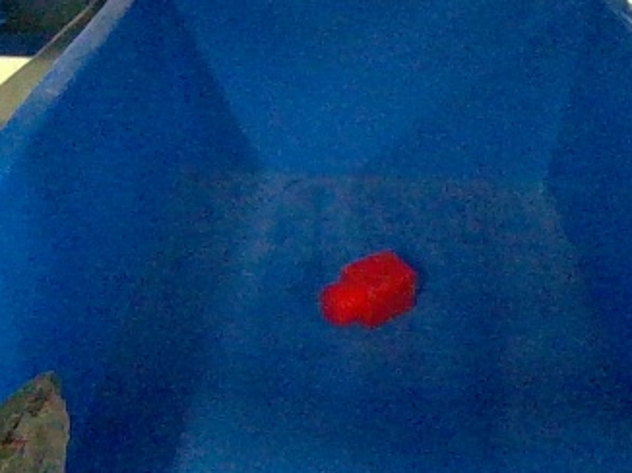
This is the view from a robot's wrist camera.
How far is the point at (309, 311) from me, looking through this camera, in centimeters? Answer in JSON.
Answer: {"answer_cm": 52.3}
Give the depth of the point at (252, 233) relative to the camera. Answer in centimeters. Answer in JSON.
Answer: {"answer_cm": 59.4}
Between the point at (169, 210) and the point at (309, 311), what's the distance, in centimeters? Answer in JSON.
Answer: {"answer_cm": 15.6}
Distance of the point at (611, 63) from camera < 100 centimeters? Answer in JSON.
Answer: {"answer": true}
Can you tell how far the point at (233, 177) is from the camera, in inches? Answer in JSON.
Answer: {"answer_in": 25.9}
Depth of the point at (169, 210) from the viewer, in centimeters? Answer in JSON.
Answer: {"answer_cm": 60.8}
